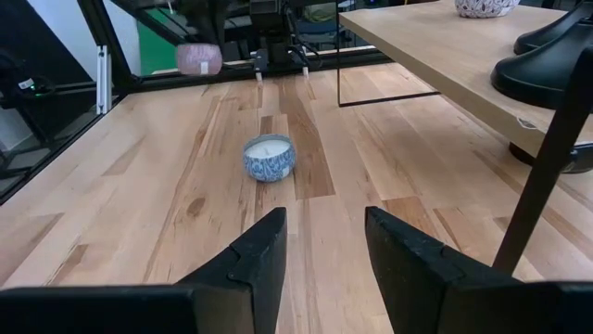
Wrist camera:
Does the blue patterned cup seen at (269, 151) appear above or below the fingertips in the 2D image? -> Above
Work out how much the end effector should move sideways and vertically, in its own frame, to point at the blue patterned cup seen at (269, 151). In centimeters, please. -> Left: 5.1 centimeters; down: 5.3 centimeters
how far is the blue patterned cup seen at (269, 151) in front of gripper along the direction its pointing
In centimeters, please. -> About 24.6 centimeters
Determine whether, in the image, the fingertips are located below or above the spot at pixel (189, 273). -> Above
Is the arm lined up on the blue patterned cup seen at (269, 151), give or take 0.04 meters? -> No
